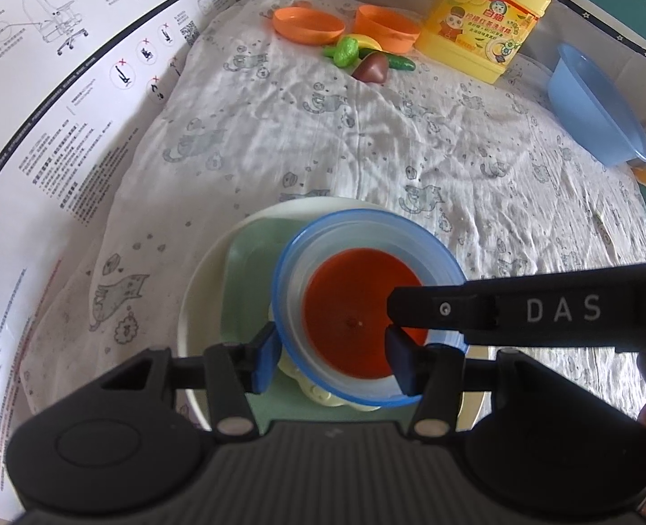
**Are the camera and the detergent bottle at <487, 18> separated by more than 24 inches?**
No

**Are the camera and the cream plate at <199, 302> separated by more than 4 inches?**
Yes

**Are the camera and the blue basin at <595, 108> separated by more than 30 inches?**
No

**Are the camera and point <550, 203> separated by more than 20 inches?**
No

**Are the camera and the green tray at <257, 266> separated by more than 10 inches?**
No

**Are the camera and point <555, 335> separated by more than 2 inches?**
Yes

